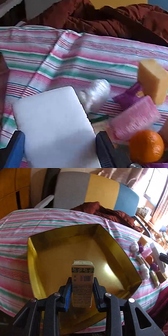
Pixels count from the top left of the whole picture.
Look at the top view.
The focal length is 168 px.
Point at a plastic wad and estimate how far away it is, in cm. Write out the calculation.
Position in the image: (94, 93)
Endpoints: (90, 84), (101, 106)
Size in pixels = √((101 - 90)² + (106 - 84)²) = 25 px
True size ≈ 3.9 cm
Depth = focal length × true size / size in pixels = 168 × 3.9 / 25 = 26.2 cm
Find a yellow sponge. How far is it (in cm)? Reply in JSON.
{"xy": [154, 81], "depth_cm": 23.7}
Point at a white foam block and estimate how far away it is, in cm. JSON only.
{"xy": [60, 145], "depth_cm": 12.1}
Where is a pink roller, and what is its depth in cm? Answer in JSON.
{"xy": [135, 122], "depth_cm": 20.3}
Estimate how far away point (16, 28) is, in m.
0.532
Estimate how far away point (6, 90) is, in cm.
33.5
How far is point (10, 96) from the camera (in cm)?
32.2
